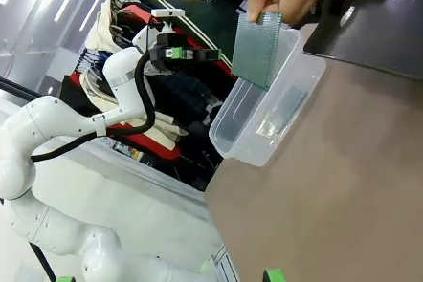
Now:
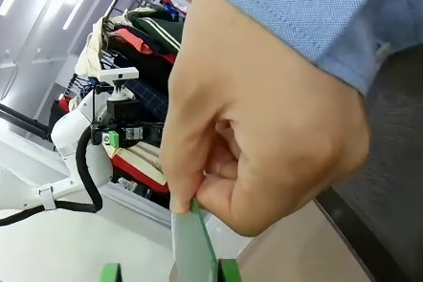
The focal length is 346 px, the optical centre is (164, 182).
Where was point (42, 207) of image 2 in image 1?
[94, 134]
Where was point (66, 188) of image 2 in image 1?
[117, 115]
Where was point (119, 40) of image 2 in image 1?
[127, 16]
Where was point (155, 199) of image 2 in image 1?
[159, 168]
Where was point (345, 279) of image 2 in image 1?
[367, 131]
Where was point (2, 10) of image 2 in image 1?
out of view
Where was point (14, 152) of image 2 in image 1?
hidden
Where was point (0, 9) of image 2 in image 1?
out of view
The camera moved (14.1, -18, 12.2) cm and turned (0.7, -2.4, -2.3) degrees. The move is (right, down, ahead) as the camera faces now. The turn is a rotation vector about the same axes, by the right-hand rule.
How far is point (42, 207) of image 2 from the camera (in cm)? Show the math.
Same point in image 1: (94, 134)
Lens distortion: too large to triangulate
Estimated depth: about 76.9 cm
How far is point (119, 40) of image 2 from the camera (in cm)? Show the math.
Same point in image 1: (127, 16)
Lens distortion: too large to triangulate
Estimated depth: about 164.7 cm
